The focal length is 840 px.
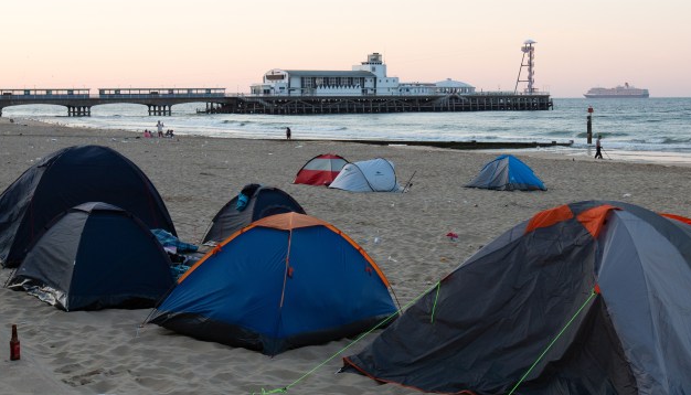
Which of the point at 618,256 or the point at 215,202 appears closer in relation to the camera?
the point at 618,256

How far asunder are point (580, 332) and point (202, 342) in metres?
3.66

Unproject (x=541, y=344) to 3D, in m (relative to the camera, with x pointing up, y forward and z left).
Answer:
(-1.14, 6.39, -1.51)

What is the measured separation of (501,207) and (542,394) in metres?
11.6

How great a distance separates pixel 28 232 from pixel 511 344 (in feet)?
23.6

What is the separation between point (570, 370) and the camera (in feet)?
20.5

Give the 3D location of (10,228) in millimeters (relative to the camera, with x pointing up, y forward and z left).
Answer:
(-431, 11625, 4530)

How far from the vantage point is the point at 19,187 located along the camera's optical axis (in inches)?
467

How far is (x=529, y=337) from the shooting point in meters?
6.45

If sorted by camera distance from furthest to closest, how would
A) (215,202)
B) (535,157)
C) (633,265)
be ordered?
(535,157)
(215,202)
(633,265)

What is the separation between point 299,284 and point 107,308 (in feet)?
8.03

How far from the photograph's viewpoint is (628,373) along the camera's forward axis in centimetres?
590

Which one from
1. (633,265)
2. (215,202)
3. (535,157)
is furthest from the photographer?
(535,157)

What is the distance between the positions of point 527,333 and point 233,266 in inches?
120

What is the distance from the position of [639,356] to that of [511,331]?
3.40ft

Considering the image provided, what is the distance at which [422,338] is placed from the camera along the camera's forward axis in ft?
23.1

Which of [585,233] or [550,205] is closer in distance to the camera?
[585,233]

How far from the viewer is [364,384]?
6916mm

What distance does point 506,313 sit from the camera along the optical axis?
21.8ft

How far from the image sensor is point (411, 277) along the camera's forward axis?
10681 mm

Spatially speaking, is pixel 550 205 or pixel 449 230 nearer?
pixel 449 230

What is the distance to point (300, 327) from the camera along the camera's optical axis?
25.9 ft

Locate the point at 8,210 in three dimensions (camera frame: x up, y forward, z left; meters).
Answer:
(-0.18, 11.87, 4.65)
